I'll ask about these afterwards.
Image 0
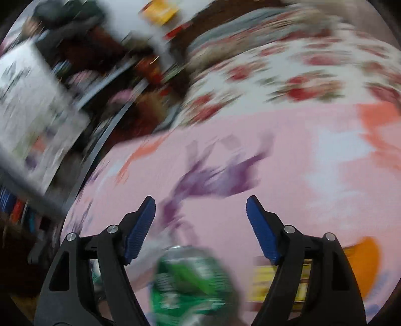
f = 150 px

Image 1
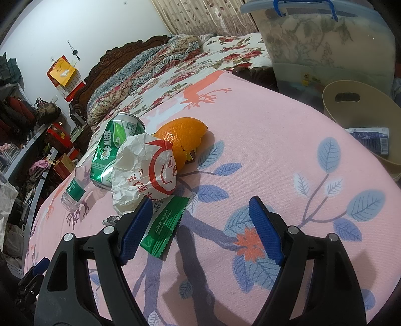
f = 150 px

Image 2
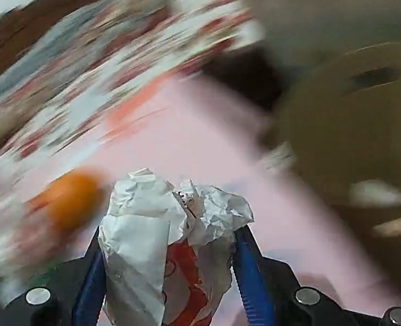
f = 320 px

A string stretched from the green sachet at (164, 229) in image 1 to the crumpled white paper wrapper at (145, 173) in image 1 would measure 5.3 cm.
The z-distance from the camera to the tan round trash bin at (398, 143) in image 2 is 33.9 cm.
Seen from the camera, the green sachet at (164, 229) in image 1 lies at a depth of 12.7 cm.
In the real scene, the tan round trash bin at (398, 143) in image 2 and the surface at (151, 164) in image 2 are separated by 29.2 cm, point to point.
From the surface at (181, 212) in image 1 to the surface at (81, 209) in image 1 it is 23.5 cm.
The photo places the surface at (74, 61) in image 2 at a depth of 144.5 cm.
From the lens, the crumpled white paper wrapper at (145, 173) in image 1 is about 12.4 cm away.
